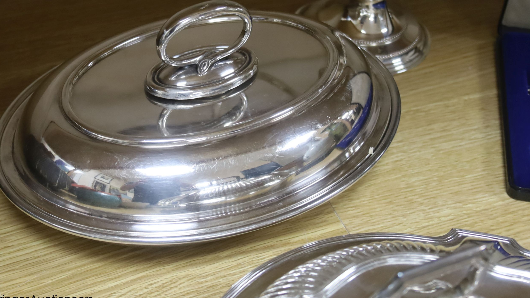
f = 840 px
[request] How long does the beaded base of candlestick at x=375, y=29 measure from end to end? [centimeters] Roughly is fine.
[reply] 10 centimeters
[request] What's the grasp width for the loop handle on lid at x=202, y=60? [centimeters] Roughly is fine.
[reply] 8 centimeters
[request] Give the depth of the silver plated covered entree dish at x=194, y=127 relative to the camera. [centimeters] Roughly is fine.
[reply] 52 centimeters
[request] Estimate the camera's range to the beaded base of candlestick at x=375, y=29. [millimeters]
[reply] 676 millimeters
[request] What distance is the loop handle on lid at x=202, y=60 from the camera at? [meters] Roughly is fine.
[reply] 0.54 meters
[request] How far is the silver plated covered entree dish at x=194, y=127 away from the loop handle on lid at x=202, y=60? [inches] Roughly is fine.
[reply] 2 inches
